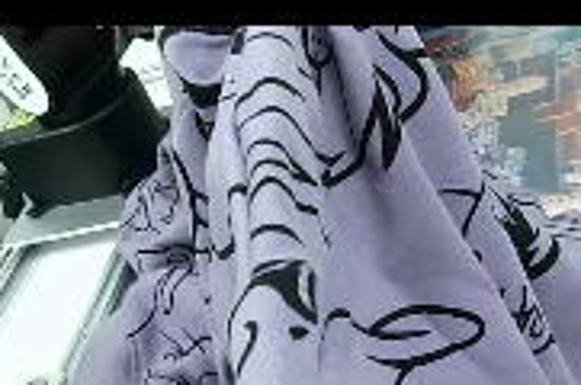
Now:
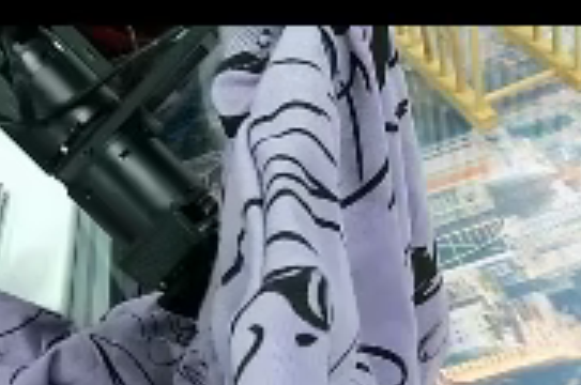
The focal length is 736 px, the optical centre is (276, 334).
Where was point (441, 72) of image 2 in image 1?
out of view
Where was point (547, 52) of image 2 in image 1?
out of view
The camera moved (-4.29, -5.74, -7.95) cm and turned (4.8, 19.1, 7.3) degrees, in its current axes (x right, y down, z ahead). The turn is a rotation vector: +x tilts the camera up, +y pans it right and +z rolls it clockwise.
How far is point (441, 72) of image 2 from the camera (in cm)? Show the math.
In image 1: out of view, so can't triangulate
Estimated depth ≈ 75.3 cm
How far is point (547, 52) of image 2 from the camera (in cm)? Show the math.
In image 1: out of view, so can't triangulate
Estimated depth ≈ 71.8 cm
